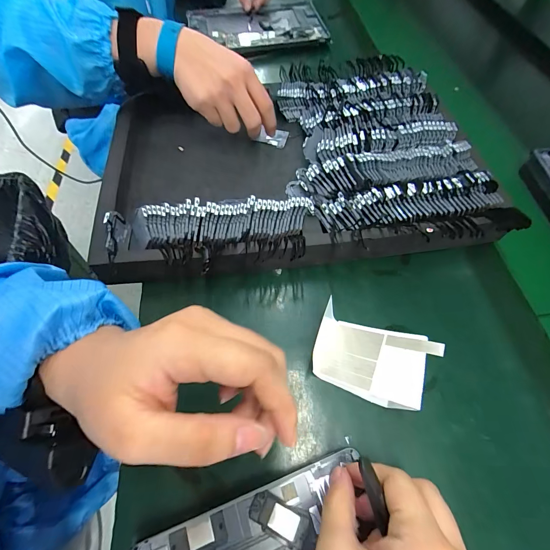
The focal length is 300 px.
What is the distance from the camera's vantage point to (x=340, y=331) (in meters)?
0.282

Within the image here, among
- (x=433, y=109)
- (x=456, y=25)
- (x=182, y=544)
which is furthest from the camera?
(x=456, y=25)

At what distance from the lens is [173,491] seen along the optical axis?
227mm

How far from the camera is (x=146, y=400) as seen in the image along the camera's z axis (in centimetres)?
14.2

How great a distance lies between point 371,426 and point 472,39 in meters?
1.521

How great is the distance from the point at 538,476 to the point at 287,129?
0.443 metres

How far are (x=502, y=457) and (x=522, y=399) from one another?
5.4cm

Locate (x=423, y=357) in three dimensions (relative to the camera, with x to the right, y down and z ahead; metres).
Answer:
(0.118, 0.066, 0.235)

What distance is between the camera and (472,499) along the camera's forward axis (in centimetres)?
22.3

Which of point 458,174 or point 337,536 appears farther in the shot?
point 458,174

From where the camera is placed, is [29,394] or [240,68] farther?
[240,68]

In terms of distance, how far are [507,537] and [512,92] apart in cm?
159.8

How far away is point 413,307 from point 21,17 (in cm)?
48.9

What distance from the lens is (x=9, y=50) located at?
0.981ft

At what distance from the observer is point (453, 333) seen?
0.281 meters

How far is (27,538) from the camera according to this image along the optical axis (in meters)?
0.257

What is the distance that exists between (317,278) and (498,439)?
20.4cm

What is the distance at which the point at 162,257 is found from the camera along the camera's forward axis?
28.0 centimetres

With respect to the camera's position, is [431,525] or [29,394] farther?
[29,394]

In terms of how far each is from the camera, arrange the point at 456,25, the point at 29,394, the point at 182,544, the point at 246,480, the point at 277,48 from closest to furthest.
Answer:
the point at 29,394 < the point at 182,544 < the point at 246,480 < the point at 277,48 < the point at 456,25

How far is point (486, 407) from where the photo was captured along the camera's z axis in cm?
25.1

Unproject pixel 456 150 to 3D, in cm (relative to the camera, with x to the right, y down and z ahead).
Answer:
(20.7, -14.2, 33.6)

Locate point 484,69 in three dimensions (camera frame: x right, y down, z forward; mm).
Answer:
(860, -841, 1211)
